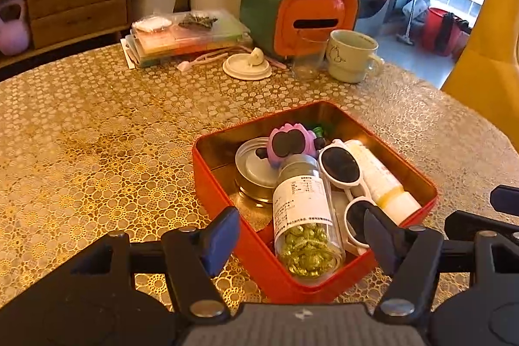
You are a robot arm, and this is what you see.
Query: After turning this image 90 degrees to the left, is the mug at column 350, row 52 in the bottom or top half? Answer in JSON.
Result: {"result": "top"}
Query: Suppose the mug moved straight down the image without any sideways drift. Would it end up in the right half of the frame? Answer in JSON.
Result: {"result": "yes"}
